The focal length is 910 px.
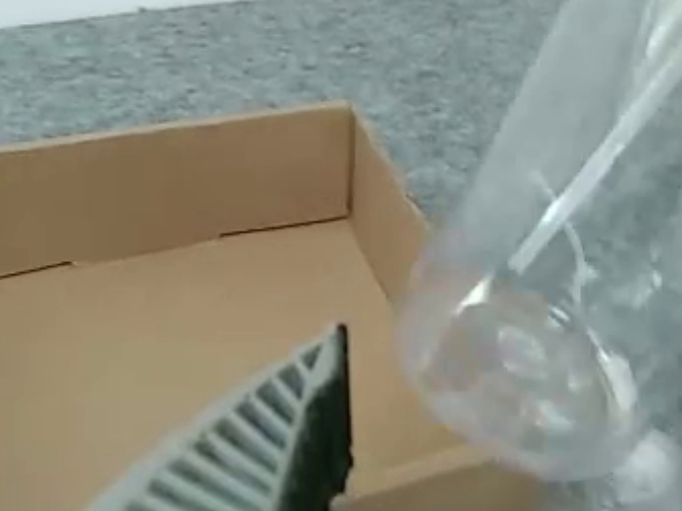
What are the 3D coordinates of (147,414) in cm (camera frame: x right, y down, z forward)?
(-5.9, 4.9, 29.7)

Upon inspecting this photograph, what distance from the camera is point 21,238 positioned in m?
0.327

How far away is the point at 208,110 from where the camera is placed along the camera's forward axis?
42.4 centimetres

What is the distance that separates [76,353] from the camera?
1.027 feet

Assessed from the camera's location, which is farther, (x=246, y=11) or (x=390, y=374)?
(x=246, y=11)

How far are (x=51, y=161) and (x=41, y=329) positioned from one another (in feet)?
0.184

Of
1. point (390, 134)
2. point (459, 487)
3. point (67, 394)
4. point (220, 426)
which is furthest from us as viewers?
point (390, 134)

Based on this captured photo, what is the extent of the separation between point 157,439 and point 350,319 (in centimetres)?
7.6

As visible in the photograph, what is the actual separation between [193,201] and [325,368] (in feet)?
0.750

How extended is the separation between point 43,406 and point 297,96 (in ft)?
0.649

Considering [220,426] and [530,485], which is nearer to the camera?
[220,426]

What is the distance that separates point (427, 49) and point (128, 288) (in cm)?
22.1

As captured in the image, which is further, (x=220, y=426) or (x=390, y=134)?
(x=390, y=134)

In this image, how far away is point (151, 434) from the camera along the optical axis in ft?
0.955

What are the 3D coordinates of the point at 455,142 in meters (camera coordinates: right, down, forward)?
(0.052, -0.052, 0.416)

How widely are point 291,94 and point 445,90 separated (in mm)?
76

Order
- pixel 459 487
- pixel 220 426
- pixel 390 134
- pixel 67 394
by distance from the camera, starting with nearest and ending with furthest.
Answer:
pixel 220 426
pixel 459 487
pixel 67 394
pixel 390 134

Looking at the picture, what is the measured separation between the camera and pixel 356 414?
298mm

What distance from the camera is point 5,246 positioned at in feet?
1.073

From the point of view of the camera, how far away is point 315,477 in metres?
0.109

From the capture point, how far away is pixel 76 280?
1.106 feet

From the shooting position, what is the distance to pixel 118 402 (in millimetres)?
300

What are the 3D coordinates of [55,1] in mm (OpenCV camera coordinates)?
(-141, -127, 471)
